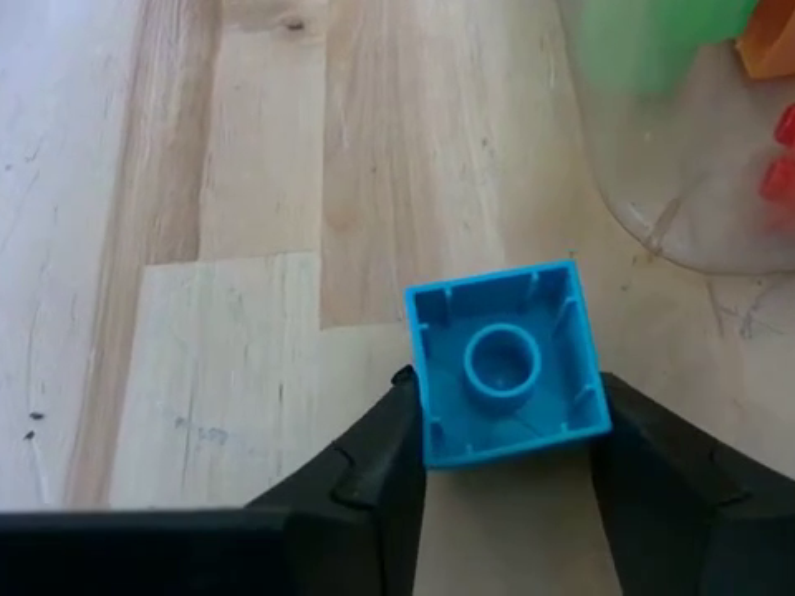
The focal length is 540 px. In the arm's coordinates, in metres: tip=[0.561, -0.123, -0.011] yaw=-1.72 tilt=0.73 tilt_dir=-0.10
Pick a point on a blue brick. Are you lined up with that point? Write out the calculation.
Blue brick: at (504, 365)
Where the gripper would land if lowered vertically: (510, 396)
Gap right in the picture ≈ 0.000 m
Gap up in the picture ≈ 0.003 m
Picture right, in the arm's axes = (cos(yaw), sin(yaw)) = (cos(-1.72), sin(-1.72)) = (-0.149, -0.989)
Picture up, in the arm's axes = (-sin(yaw), cos(yaw)) = (0.989, -0.149)
Move = gap right × picture right + gap up × picture up = 0.000 × (-0.149, -0.989) + 0.003 × (0.989, -0.149) = (0.003, 0.000) m
Target = tip + move = (0.561, -0.123) + (0.003, 0.000) = (0.564, -0.123) m
Length of the move = √(0.003² + 0.000²) = 0.003 m
Lined up (within 0.02 m)? 0.003 < 0.02, so yes
